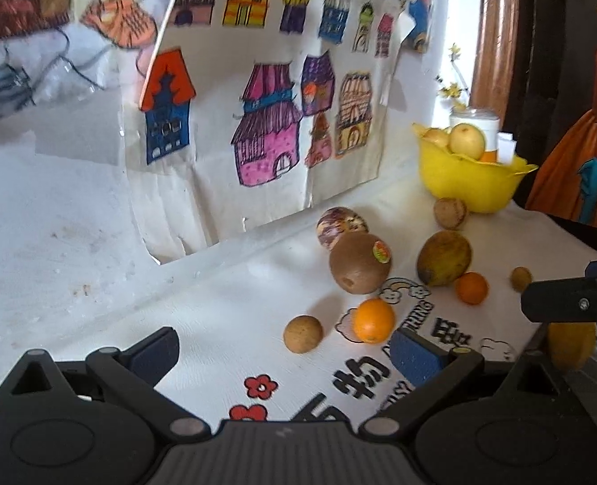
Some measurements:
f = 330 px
Which one is less deep in the scene, the kiwi at 359,262 or the orange kumquat at 374,320?
[A] the orange kumquat
[B] the kiwi
-> A
Which one is less deep in the scene, the white printed cloth at 210,311 or the pale pear at 466,140?
[A] the pale pear
[B] the white printed cloth
-> B
Which one is less deep in the scene, the walnut-like nut at 451,212 or the small brown longan at 303,334?
[A] the walnut-like nut
[B] the small brown longan
-> B
Which one is less deep in the scene, the mottled passion fruit at 342,226 or the yellow bowl at 468,181?
[A] the mottled passion fruit
[B] the yellow bowl
-> A
Which one is less deep in the scene, point 314,263 or point 550,206?
[A] point 550,206
[B] point 314,263
-> B
